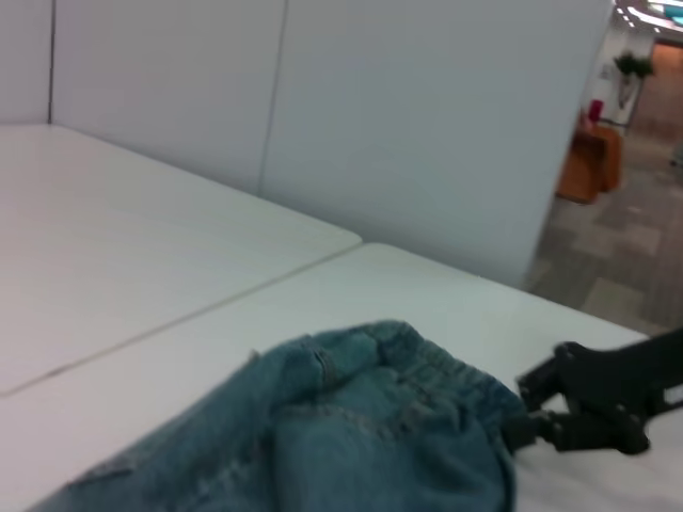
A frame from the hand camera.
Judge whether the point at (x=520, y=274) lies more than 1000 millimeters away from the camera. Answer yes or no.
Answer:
No.
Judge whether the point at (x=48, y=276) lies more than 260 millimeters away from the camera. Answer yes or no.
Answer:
Yes.
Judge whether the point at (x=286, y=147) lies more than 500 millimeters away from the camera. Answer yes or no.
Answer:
Yes.
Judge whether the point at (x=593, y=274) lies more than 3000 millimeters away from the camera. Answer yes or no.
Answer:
No.
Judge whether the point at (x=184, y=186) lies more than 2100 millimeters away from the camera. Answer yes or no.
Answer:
No.
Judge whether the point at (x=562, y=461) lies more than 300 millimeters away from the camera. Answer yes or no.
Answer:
Yes.
